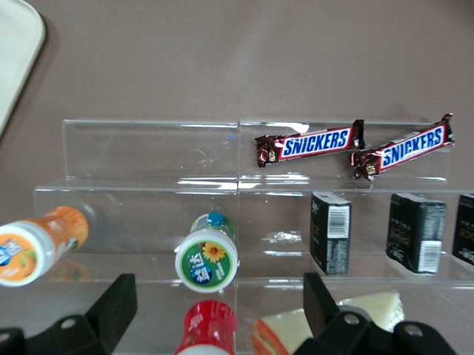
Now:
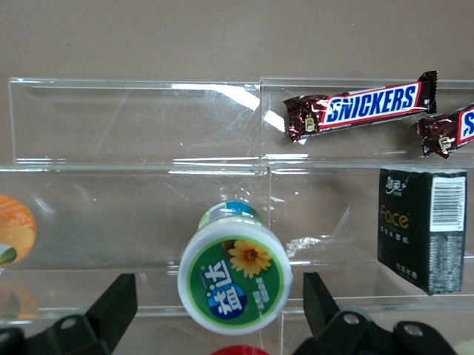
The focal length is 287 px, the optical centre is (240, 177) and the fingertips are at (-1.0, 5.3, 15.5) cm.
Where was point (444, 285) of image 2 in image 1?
[335, 269]
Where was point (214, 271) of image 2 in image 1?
[194, 258]
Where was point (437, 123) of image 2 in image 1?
[365, 155]
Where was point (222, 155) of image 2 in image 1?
[212, 175]
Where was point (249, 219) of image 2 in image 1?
[215, 229]
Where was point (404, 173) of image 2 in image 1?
[318, 200]
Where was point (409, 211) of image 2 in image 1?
[319, 225]
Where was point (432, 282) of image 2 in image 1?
[328, 267]
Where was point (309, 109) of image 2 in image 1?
[272, 145]
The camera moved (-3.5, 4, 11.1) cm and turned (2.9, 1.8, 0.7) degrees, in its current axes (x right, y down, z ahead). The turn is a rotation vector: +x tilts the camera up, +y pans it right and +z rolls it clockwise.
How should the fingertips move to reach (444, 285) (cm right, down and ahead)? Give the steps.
In image 1: (335, 269)
Lens distortion: small
Without the rotation = (335, 269) rotated by (-2.9, -1.8, -0.7) degrees = (328, 283)
Parallax in x = 328 - 444 = -116 px
Pixels from centre = 328 - 240 = 88 px
Depth = (focal length * move right - pixels from centre * move ahead) / parallax = (287 * (-3.5) - 88 * 11.1) / (-116) = (-1004.5 - 976.8) / (-116) = -1981.3 / (-116) = 17.1 cm
Right of the camera ~ 12.3 cm
Down from the camera ~ 6.5 cm
Offset = (right, down, depth) - fingertips = (12.3, 6.5, 17.1) - (-1.0, 5.3, 15.5) = (13.3, 1.2, 1.6) cm
Between the fingers? no
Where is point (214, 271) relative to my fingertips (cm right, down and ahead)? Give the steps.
In image 1: (194, 258)
Lens distortion: small
Without the rotation = (194, 258) rotated by (-2.9, -1.8, -0.7) degrees = (185, 275)
Parallax in x = 185 - 214 = -29 px
Pixels from centre = 185 - 240 = -55 px
Depth = (focal length * move right - pixels from centre * move ahead) / parallax = (287 * (-3.5) - (-55) * 11.1) / (-29) = (-1004.5 - (-610.5)) / (-29) = -394 / (-29) = 13.6 cm
Right of the camera = (x - centre x) * depth / focal length = (214 - 240) * 13.6 / 287 = -1.2 cm
Down from the camera = (y - centre y) * depth / focal length = (271 - 177) * 13.6 / 287 = 4.5 cm
Offset = (right, down, depth) - fingertips = (-1.2, 4.5, 13.6) - (-1.0, 5.3, 15.5) = (-0.2, -0.8, -1.9) cm
Between the fingers? maybe
